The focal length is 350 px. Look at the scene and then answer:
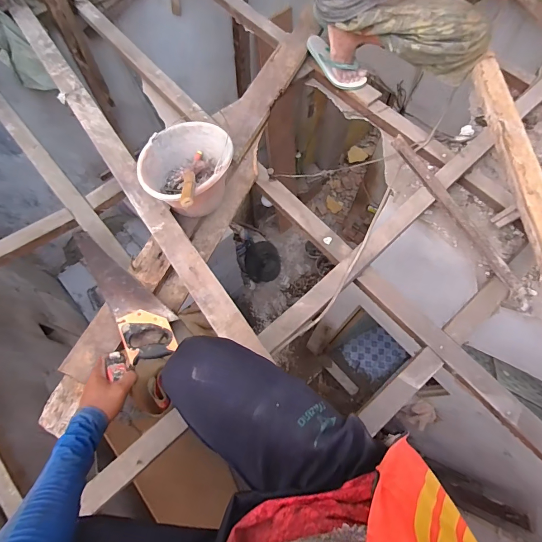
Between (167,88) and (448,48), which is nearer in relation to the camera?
(448,48)

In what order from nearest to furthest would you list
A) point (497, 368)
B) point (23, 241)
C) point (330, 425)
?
point (330, 425) → point (23, 241) → point (497, 368)

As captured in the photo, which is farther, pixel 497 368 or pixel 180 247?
pixel 497 368

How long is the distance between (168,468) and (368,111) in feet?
5.11

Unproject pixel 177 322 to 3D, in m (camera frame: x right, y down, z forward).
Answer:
(-0.235, 0.130, 0.884)

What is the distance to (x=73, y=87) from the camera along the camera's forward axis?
1.09 meters

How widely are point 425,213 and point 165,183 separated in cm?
79.1

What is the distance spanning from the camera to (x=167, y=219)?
881 millimetres

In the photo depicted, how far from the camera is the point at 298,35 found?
1296 mm

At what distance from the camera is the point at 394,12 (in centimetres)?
100.7

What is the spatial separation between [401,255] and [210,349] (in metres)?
1.04

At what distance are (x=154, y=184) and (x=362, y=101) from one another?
0.81 m

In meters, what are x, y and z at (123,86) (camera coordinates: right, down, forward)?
(-0.777, -0.969, 1.809)

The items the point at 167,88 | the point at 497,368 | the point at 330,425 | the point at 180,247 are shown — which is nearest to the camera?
the point at 330,425

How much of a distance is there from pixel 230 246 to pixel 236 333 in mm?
2176

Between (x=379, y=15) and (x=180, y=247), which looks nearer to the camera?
(x=180, y=247)

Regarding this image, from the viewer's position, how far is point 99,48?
156.2 centimetres

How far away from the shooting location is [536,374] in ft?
4.17

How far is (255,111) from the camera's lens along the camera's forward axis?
1123 millimetres

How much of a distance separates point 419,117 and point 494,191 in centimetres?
158.2

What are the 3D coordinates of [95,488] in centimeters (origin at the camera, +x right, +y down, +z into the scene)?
(-37.6, 46.5, 75.9)

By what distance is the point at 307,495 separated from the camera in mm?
477

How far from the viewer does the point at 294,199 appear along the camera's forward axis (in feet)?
3.60
